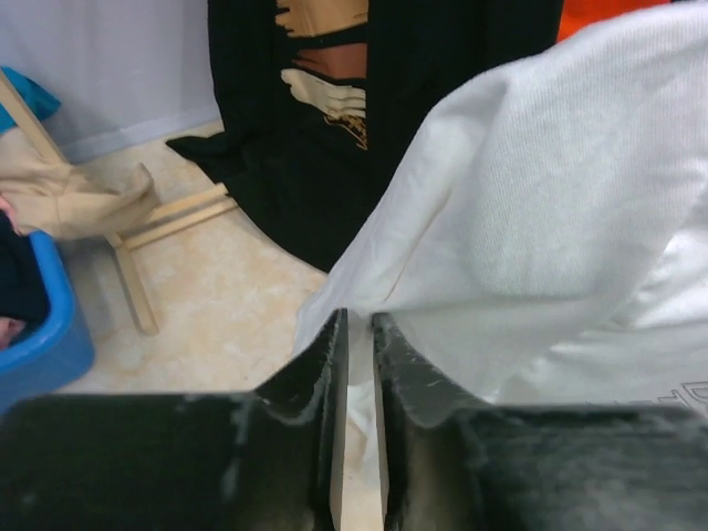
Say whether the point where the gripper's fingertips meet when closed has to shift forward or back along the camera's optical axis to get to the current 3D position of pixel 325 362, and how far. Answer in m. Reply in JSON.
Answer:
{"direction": "back", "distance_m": 0.050}

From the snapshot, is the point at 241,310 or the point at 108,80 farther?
the point at 108,80

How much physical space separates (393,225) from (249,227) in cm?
48.5

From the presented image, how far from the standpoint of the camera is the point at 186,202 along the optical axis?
1.841ft

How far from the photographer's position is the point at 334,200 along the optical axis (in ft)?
1.878

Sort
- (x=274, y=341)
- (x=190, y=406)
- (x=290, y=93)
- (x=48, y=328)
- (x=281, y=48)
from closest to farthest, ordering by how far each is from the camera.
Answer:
(x=190, y=406) → (x=48, y=328) → (x=274, y=341) → (x=281, y=48) → (x=290, y=93)

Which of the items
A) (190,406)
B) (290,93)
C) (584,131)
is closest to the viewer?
(190,406)

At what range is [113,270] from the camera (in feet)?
1.804

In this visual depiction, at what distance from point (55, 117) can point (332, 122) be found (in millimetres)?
426

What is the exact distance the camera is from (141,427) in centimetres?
3.3

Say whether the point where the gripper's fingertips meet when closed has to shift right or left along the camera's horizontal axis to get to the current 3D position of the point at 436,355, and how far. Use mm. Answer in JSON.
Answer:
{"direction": "right", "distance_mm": 27}

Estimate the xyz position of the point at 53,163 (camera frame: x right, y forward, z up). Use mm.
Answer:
(-298, 417, 100)

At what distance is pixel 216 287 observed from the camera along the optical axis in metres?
0.539

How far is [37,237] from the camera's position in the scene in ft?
1.371

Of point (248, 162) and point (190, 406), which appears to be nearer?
point (190, 406)

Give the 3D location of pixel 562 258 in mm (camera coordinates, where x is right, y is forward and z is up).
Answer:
(57, 122, 2)

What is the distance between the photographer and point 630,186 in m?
0.112

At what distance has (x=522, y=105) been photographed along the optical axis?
0.107 m

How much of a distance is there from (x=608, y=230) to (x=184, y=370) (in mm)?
467

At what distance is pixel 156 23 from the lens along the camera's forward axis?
1.989 ft

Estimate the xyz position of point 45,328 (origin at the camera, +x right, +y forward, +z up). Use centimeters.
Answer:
(-27.0, 36.8, -5.3)

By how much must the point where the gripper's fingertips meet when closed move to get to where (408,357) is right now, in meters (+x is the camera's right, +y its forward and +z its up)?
(0.011, -0.048, -0.002)

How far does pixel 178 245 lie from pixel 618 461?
60.3 cm

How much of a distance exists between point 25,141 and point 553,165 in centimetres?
51.6

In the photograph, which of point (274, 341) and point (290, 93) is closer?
point (274, 341)

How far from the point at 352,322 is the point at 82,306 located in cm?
50.2

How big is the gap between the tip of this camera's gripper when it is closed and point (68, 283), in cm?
37.0
